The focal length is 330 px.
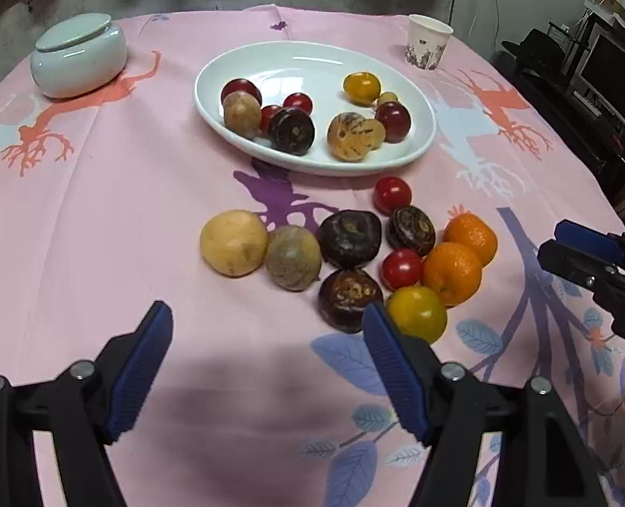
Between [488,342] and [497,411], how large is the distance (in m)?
0.178

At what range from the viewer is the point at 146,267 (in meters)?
0.208

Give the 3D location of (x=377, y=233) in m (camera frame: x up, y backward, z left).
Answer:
(0.014, -0.233, -0.047)

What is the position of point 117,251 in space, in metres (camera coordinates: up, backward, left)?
(-0.001, -0.208, 0.139)

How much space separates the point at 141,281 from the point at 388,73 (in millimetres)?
368

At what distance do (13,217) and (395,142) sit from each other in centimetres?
37.2

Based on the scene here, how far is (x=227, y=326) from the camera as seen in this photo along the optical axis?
200 millimetres

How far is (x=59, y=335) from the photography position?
16.6cm

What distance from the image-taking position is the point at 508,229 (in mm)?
288

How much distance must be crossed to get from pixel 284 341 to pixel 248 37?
0.442 m

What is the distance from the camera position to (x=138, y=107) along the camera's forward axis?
11.51 inches

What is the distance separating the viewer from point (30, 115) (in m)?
0.269

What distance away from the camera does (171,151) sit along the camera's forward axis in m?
0.266

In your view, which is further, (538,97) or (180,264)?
(538,97)

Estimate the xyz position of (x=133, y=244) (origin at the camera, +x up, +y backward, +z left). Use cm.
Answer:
(0.4, -21.4, 12.9)

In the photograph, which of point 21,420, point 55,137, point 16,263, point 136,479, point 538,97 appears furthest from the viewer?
point 538,97

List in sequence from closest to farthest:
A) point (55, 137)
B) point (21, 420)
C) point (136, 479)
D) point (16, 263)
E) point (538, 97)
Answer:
1. point (21, 420)
2. point (136, 479)
3. point (16, 263)
4. point (55, 137)
5. point (538, 97)

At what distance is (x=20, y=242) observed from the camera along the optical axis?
0.188 m

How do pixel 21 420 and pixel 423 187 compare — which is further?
pixel 423 187

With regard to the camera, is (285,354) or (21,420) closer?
(21,420)

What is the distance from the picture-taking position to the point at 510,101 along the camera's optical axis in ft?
1.434

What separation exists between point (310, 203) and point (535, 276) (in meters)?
0.227

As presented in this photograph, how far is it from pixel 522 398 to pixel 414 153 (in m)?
0.235
